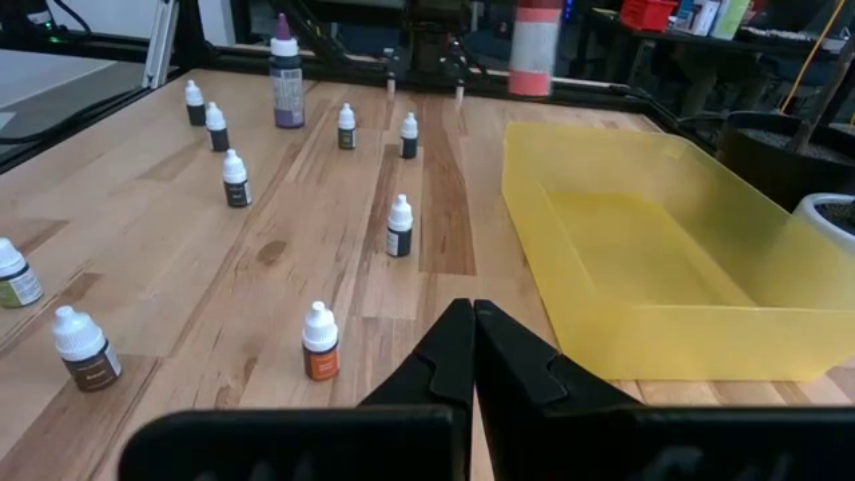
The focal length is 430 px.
Quick check: fingertips to the white cap at (318, 328), along the approach axis, how far?
a: 9.9 cm b: 16.7 cm
Answer: a
how much to nudge the hand left or right for the white cap at (318, 328)
a: right by 6.7 cm b: left by 6.7 cm
Answer: b
What's the vertical misalignment between the gripper heading and the white cap at (318, 328), seen in the wrist cam?
a: down by 6.5 cm b: up by 6.5 cm
Answer: a
